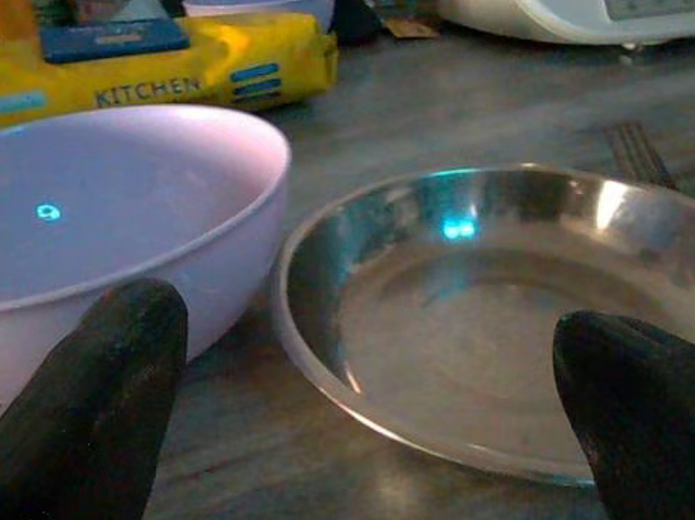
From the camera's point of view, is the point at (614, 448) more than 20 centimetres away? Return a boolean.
False
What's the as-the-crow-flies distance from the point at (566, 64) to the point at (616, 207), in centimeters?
26.2
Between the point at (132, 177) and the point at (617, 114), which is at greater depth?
point at (617, 114)
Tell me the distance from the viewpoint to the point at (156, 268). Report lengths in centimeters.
12.8
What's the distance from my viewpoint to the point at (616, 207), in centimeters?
21.3
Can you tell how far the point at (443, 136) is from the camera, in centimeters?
32.9
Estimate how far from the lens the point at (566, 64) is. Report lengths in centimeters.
43.3
